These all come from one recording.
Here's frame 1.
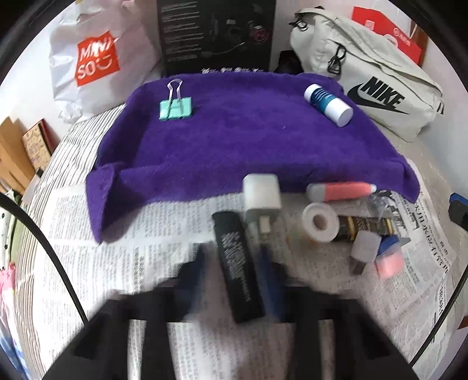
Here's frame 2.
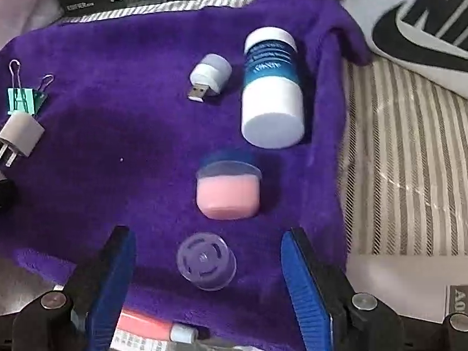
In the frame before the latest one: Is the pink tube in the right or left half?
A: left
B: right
B
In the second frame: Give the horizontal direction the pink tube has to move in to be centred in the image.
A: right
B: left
A
